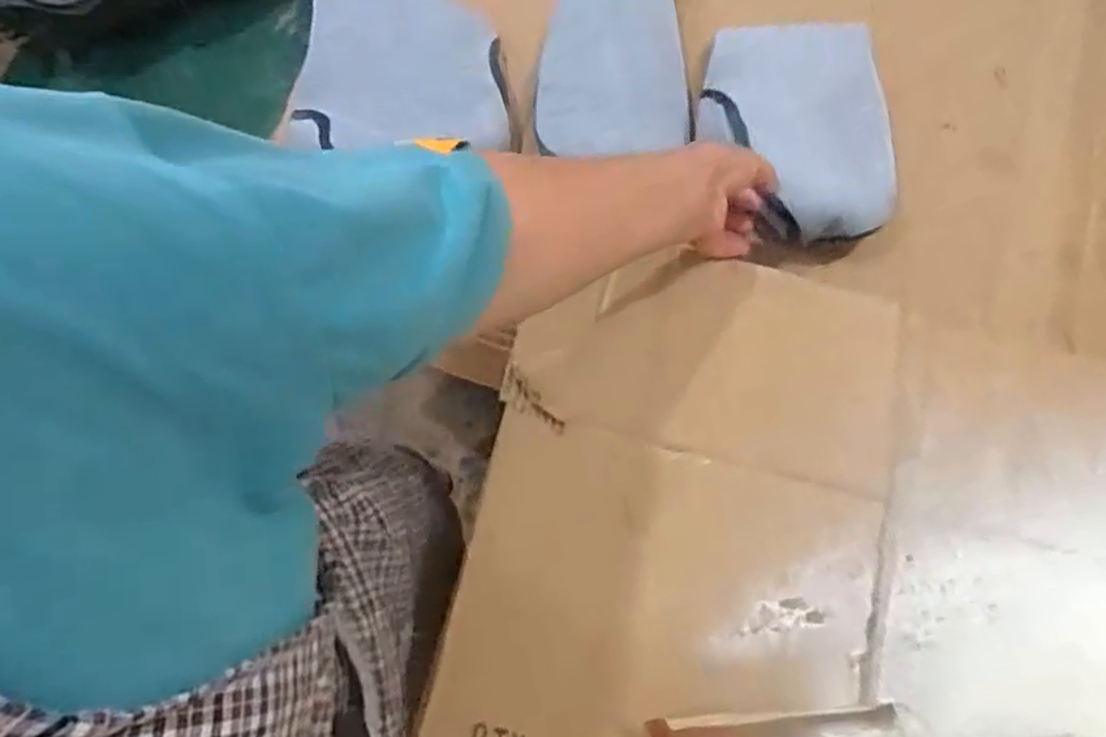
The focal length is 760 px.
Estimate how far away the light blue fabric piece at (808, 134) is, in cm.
67.1
